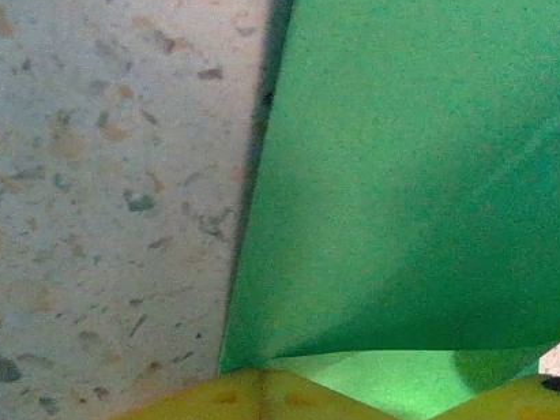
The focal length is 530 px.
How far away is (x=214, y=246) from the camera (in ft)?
0.245

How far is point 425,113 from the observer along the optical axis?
88 millimetres

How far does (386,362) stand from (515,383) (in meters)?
0.025

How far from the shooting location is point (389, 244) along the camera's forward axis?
0.097 meters

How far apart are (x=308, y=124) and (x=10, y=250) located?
0.136 feet

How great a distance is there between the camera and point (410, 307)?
4.28 inches

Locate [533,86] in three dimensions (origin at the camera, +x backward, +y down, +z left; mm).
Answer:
(-102, -23, -48)

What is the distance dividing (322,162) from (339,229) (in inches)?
0.54

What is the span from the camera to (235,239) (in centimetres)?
7.6

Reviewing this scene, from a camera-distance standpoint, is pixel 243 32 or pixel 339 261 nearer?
pixel 243 32

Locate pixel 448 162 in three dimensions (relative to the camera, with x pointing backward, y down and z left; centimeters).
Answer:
(-9.7, -0.9, -3.0)

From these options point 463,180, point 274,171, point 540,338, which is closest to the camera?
point 274,171

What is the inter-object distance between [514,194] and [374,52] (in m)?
0.055

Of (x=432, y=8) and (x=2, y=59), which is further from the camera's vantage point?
(x=432, y=8)

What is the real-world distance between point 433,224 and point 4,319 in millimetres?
75

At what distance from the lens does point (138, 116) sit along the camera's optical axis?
60mm

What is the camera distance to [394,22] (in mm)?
76

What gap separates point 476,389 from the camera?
12.2 centimetres

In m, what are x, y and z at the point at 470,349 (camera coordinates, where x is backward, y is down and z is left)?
(-0.120, 0.031, -0.042)

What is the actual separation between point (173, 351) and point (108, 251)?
0.022 metres

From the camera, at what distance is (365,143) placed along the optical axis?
8.3 centimetres

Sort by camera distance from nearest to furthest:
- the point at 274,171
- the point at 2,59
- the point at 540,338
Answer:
the point at 2,59 → the point at 274,171 → the point at 540,338

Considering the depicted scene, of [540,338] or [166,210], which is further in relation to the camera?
[540,338]
